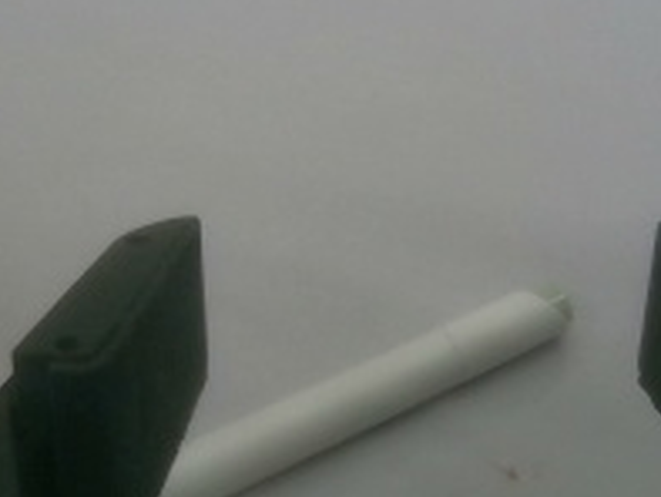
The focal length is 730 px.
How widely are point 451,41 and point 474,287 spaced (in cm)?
9.7

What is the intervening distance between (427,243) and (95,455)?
0.128m

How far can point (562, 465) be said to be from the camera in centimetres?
14.8

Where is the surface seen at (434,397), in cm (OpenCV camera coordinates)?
(2.3, 3.2, 16.0)

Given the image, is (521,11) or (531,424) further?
(521,11)

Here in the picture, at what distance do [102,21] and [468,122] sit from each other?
14.0 centimetres

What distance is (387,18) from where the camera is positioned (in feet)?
0.807

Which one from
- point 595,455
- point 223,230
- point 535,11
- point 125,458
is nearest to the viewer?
point 125,458

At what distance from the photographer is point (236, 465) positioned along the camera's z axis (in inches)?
5.85

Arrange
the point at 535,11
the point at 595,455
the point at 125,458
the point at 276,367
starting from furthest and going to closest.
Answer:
the point at 535,11 > the point at 276,367 > the point at 595,455 > the point at 125,458

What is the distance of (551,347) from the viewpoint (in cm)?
16.4

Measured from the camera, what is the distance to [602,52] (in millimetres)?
224

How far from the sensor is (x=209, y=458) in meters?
0.150

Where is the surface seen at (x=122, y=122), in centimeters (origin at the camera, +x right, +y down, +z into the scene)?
(-6.4, -3.9, 22.7)

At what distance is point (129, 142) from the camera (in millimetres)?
221

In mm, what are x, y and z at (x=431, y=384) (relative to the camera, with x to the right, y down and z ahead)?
(22, 29, 158)

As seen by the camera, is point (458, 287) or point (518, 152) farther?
point (518, 152)

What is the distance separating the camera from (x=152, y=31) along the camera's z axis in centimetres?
25.5

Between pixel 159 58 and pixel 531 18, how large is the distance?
12.6 cm

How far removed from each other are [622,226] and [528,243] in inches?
0.97

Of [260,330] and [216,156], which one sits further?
[216,156]

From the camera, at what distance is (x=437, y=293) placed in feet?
0.578

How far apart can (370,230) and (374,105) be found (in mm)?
48
